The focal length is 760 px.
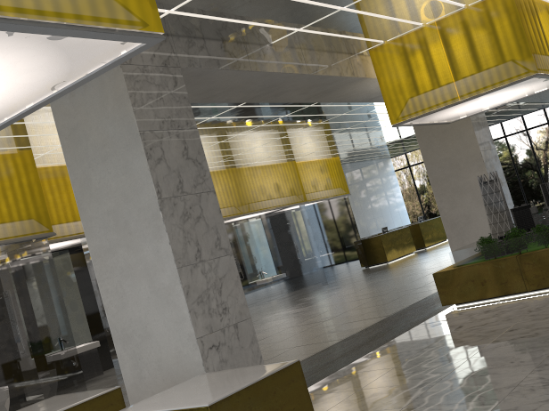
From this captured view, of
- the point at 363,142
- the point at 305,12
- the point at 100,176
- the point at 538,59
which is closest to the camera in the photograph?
the point at 100,176

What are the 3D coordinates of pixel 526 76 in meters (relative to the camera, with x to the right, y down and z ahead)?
(4.76, -2.47, 15.55)

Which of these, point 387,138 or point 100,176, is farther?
point 387,138

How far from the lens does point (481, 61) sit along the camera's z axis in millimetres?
15950

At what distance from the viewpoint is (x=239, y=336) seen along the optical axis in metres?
11.2

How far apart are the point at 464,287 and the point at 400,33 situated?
555 cm

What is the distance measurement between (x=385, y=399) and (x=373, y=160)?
39.2 m

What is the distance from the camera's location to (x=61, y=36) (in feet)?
17.2

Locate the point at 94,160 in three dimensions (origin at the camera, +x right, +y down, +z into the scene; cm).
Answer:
(-267, -67, 1107)

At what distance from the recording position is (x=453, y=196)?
74.4 feet

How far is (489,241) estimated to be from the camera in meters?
17.3

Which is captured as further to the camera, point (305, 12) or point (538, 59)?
point (538, 59)

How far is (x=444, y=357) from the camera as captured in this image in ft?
39.7

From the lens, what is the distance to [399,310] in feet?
63.5

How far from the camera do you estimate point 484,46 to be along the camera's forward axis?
15.9 metres

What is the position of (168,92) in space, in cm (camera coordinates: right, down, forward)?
(-159, -170, 1135)

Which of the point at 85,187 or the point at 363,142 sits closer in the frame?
the point at 85,187

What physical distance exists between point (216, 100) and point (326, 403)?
6.62 metres

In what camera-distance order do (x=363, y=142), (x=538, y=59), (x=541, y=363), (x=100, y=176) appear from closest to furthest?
1. (x=541, y=363)
2. (x=100, y=176)
3. (x=538, y=59)
4. (x=363, y=142)

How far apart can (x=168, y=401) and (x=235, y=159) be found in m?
22.4

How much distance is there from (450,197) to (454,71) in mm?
7066

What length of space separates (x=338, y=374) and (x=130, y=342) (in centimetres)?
369

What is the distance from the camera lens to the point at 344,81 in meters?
17.0
